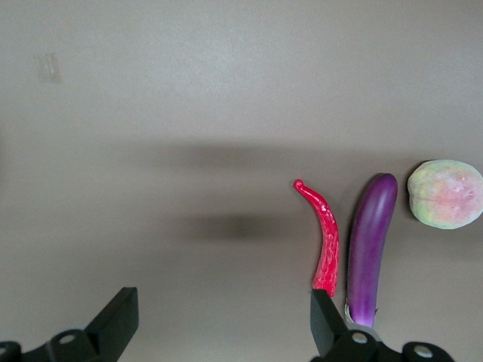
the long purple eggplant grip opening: 37 millimetres
